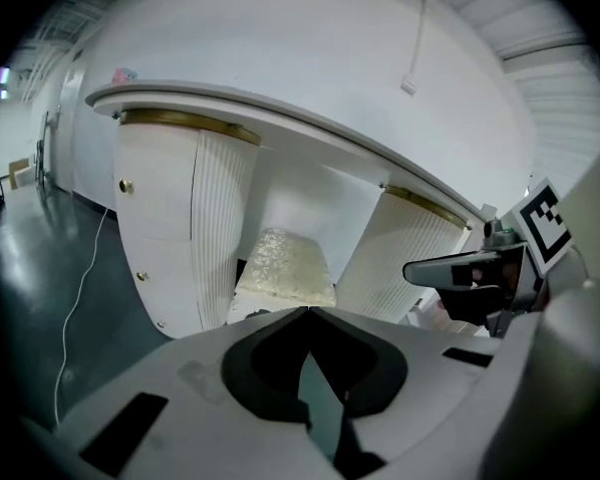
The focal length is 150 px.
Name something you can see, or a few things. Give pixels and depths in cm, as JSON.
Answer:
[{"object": "stool", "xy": [283, 269], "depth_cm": 39.8}]

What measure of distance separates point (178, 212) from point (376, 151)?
363 mm

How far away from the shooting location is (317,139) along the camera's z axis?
178 mm

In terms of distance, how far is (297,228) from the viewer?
795mm

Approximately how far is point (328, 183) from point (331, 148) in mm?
510

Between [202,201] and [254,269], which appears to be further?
[254,269]

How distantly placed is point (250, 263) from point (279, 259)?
8.4 cm

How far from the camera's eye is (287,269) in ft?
1.324

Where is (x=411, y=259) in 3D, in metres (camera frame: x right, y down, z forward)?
(0.275, 0.051, 0.321)

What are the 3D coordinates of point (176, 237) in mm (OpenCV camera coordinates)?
(-265, -3, 274)

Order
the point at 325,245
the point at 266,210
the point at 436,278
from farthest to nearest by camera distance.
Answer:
the point at 325,245
the point at 266,210
the point at 436,278

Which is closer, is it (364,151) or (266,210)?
(364,151)

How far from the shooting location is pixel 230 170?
292mm

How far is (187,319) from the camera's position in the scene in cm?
39.9

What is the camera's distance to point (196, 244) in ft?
1.028

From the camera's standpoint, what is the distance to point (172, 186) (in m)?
0.222

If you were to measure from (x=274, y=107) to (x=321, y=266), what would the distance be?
416 mm

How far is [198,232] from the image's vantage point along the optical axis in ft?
0.993
